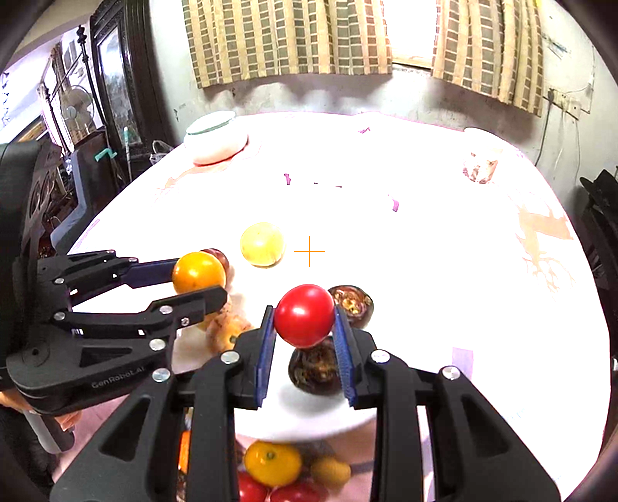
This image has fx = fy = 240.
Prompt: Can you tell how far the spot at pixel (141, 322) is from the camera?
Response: 88 mm.

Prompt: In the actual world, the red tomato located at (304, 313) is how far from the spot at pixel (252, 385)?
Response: 43 mm.

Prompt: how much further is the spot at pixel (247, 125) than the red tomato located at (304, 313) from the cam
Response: 441 mm.

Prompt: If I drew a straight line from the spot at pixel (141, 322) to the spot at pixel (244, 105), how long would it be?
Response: 1232 mm.

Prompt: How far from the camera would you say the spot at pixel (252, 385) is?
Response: 64 mm.

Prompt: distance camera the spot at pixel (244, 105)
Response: 1013 mm.

